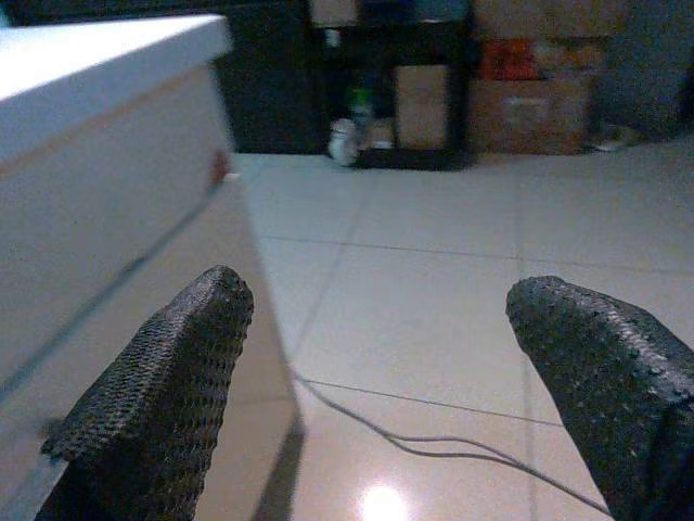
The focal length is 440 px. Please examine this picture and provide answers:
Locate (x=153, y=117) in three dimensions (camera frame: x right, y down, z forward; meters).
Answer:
(-0.197, -0.141, 0.439)

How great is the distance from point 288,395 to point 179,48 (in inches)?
25.22

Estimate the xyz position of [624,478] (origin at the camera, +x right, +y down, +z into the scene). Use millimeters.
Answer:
(42, 34, 68)

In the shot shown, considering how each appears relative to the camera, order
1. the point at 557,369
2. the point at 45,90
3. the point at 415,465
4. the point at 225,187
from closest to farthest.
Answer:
1. the point at 557,369
2. the point at 45,90
3. the point at 225,187
4. the point at 415,465

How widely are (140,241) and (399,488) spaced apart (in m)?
0.678

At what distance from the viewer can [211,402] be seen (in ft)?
0.264

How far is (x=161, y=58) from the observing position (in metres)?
0.430

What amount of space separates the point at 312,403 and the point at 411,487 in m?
0.281

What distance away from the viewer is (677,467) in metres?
0.059

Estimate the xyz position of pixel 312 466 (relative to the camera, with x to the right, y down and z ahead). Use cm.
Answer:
(-7.6, 41.7, 88.9)

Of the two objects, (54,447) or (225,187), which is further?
(225,187)

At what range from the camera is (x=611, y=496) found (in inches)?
2.79

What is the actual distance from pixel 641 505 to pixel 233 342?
0.075 m

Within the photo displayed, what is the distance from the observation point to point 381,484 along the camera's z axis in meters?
0.850

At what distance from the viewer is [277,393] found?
0.817 metres

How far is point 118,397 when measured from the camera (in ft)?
0.203

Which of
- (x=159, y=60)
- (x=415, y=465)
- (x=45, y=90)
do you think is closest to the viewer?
(x=45, y=90)

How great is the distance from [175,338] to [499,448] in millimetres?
950

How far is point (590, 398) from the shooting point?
2.97 inches

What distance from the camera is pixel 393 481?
0.854 m

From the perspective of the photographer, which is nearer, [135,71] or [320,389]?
[135,71]
